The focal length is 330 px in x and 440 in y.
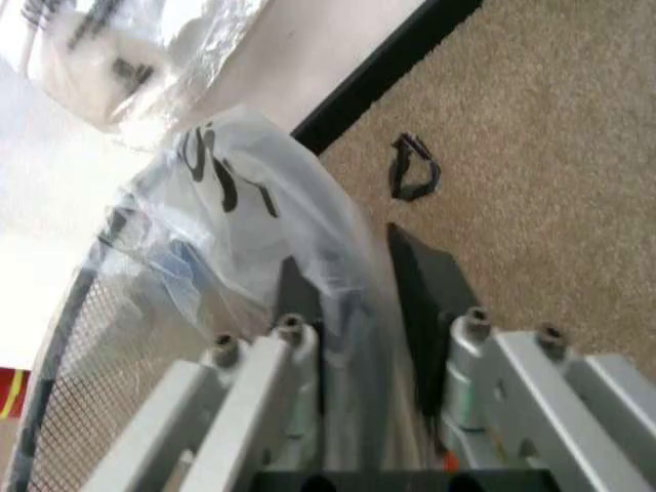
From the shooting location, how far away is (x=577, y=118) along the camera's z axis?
0.313 meters

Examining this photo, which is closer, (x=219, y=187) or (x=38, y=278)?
(x=219, y=187)

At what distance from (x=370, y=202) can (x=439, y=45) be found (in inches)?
6.84

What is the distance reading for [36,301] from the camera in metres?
0.585

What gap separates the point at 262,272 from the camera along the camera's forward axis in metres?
0.150

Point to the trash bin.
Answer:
[73,359]

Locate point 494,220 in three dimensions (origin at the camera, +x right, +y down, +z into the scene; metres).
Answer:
(0.172, -0.022, 0.334)

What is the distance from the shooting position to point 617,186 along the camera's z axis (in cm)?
28.3

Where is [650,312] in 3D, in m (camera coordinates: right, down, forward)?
(0.246, 0.035, 0.248)

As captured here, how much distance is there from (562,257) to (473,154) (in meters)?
0.121

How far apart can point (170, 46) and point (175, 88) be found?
0.031 meters

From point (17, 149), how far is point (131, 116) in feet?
0.581

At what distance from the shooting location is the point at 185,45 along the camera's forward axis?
0.965ft

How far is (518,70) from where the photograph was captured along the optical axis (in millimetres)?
357

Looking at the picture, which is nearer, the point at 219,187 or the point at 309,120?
the point at 219,187

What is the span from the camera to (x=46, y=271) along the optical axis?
1.772ft

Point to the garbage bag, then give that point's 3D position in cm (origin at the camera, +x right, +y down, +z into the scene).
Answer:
[257,205], at (-2.9, -1.5, 14.6)

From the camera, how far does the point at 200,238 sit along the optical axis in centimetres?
15.7

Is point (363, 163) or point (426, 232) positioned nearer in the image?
point (426, 232)
